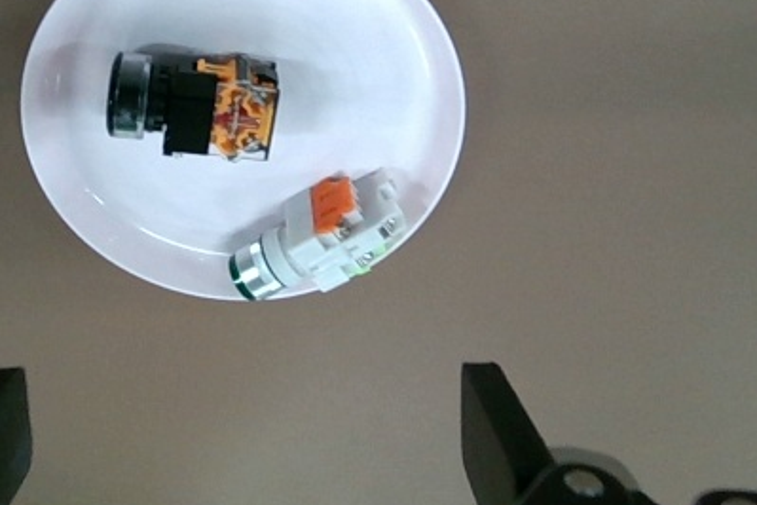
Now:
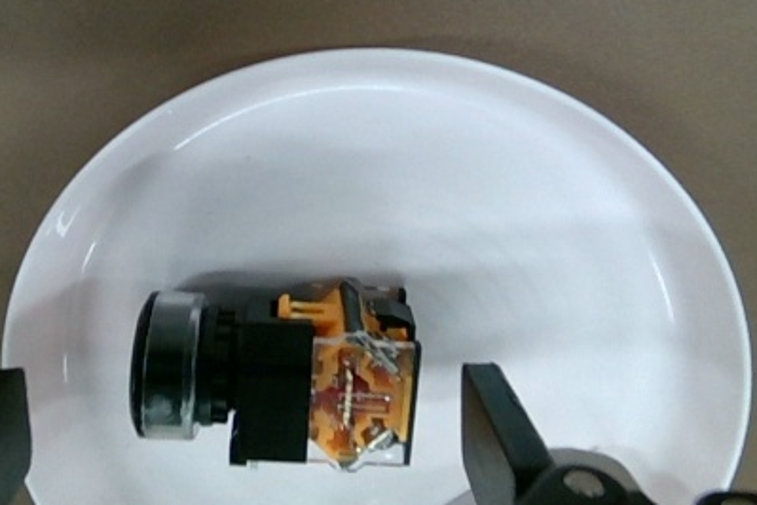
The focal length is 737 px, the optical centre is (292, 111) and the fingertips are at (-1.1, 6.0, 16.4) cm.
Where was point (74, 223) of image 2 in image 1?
[69, 7]
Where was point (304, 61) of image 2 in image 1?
out of view
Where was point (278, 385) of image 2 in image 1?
[194, 108]
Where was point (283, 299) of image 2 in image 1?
[200, 61]
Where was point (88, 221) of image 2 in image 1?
[78, 6]
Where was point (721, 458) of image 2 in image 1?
[445, 175]
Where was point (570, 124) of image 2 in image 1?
out of view
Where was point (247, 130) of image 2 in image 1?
out of view
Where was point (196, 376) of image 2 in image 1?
[146, 104]
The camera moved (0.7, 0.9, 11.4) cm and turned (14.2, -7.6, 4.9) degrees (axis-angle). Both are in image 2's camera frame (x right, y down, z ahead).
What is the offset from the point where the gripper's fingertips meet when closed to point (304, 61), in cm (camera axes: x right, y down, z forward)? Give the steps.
In image 1: out of view, so can't triangulate
Estimated depth ≈ 16.2 cm
Right of the camera = (x - centre x) × depth / focal length = (304 - 292) × 16.2 / 737 = 0.3 cm
Down from the camera = (y - centre y) × depth / focal length = (61 - 111) × 16.2 / 737 = -1.1 cm
Offset = (right, down, depth) - fingertips = (0.3, -1.1, 16.2) - (-1.1, 6.0, 16.4) = (1.4, -7.1, -0.2) cm
If I closed now, would that point be between the fingertips? no
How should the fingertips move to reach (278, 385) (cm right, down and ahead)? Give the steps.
In image 1: (194, 108)
Lens distortion: small
Without the rotation = (194, 108) rotated by (-14.2, 7.6, -4.9) degrees = (299, 298)
Shift in y = 298 - 385 = -87 px
Pixels from centre = 298 - 111 = 187 px
Depth = (focal length × move down - pixels from centre × move ahead) / shift = (737 × 0.9 - 187 × 11.4) / (-87) = (663.3 - 2131.8) / (-87) = -1468.5 / (-87) = 16.9 cm
Right of the camera = (x - centre x) × depth / focal length = (278 - 292) × 16.9 / 737 = -0.3 cm
Down from the camera = (y - centre y) × depth / focal length = (385 - 111) × 16.9 / 737 = 6.3 cm
Offset = (right, down, depth) - fingertips = (-0.3, 6.3, 16.9) - (-1.1, 6.0, 16.4) = (0.8, 0.3, 0.5) cm
If I closed now, would that point be between the fingertips? yes
